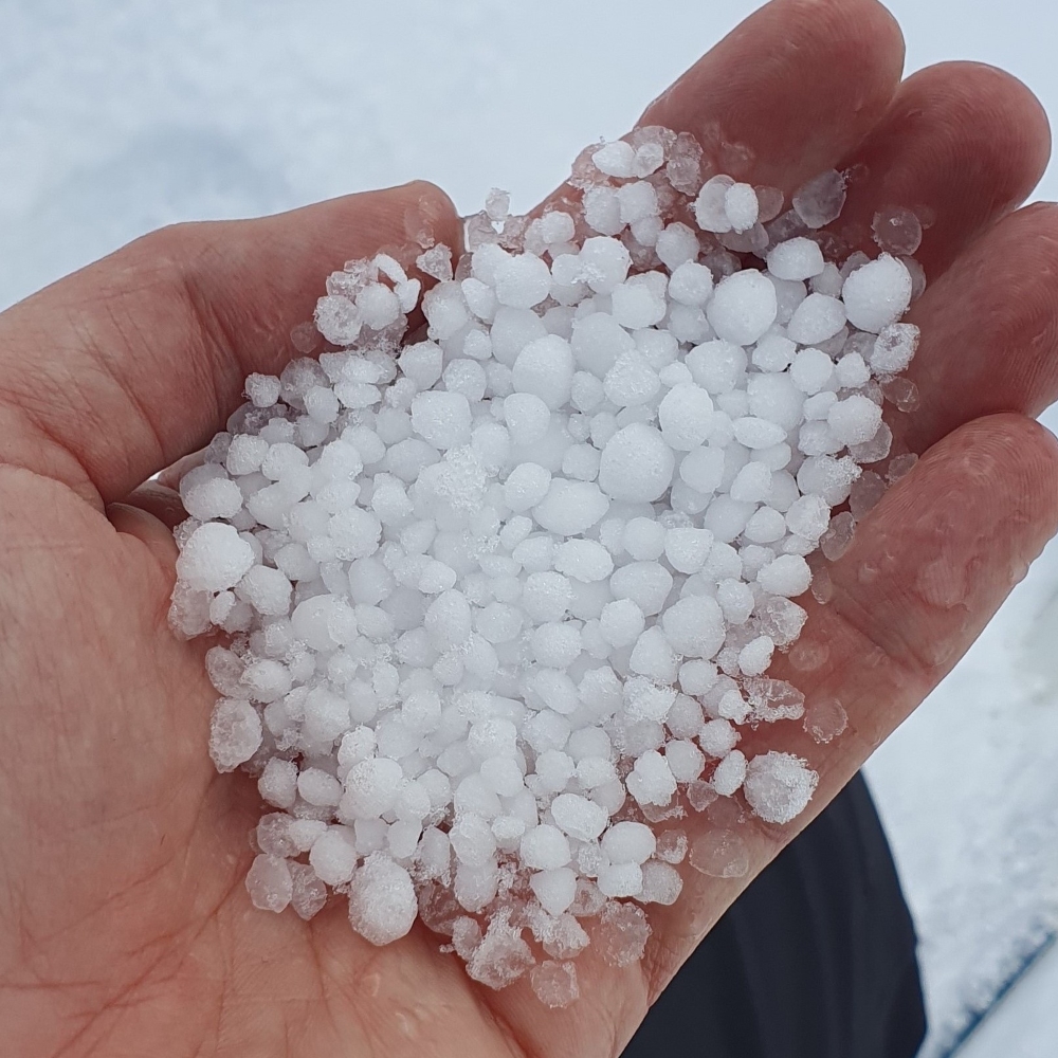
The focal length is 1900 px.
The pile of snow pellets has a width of 8 cm.
